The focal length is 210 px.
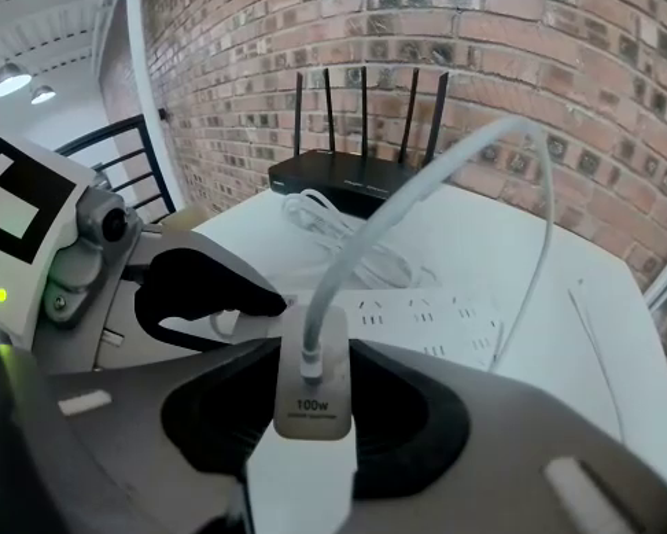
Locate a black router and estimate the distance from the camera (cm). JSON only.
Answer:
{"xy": [364, 175], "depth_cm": 32.1}

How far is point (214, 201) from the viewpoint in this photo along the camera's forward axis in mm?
1117

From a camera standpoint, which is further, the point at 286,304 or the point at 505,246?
the point at 505,246

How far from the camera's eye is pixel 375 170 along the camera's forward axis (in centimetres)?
33.7

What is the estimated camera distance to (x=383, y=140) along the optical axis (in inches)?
16.93

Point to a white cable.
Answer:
(431, 188)

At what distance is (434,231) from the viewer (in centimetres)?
29.0

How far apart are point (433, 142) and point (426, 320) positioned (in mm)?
276

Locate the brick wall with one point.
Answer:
(541, 18)

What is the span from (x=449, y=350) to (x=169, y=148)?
1873 millimetres

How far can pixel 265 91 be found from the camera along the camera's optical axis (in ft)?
1.600

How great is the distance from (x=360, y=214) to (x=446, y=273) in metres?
0.144

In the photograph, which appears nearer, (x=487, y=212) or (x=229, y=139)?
(x=487, y=212)

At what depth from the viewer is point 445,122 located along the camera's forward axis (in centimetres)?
33.5

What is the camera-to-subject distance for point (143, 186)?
1.013 m

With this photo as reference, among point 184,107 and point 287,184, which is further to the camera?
point 184,107

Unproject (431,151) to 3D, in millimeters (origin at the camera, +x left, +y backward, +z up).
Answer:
(-162, -288, 182)

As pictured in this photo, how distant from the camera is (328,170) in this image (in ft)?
1.093

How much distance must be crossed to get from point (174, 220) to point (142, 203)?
30.2 centimetres

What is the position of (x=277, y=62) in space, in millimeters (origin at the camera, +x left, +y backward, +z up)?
(151, -405, 573)
